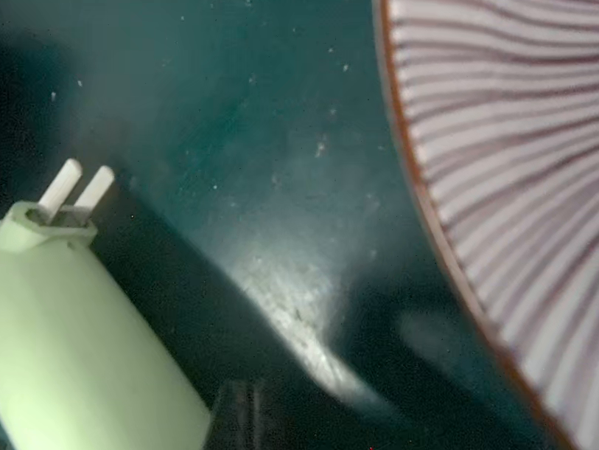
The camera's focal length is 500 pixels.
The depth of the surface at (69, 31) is 14.0 cm.
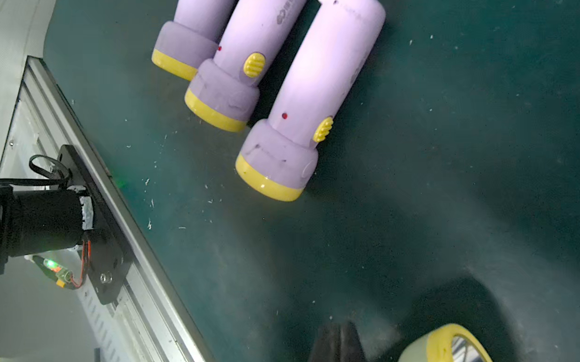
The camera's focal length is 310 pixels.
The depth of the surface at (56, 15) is 50.1 cm.
